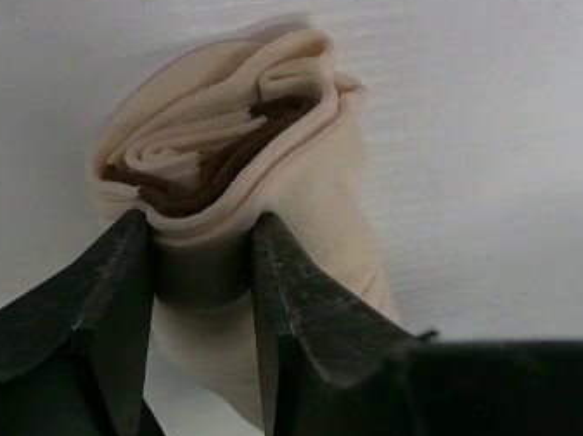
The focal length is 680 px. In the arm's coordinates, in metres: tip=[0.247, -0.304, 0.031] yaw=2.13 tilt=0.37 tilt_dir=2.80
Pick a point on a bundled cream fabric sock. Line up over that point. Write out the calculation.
Bundled cream fabric sock: pixel (241, 132)
Where the gripper would land: (201, 223)
Gap right in the picture ≈ 0.013 m
Gap up in the picture ≈ 0.013 m
Picture right, in the arm's axes = (cos(yaw), sin(yaw)) = (cos(2.13), sin(2.13)) = (-0.531, 0.848)
Picture up, in the arm's axes = (-sin(yaw), cos(yaw)) = (-0.848, -0.531)
Move = gap right × picture right + gap up × picture up = 0.013 × (-0.531, 0.848) + 0.013 × (-0.848, -0.531) = (-0.018, 0.004) m
Goal = tip + move = (0.247, -0.304) + (-0.018, 0.004) = (0.229, -0.300) m
Distance to move = √((-0.018)² + 0.004²) = 0.018 m
Lined up already (within 0.02 m)? 0.018 < 0.02, so yes
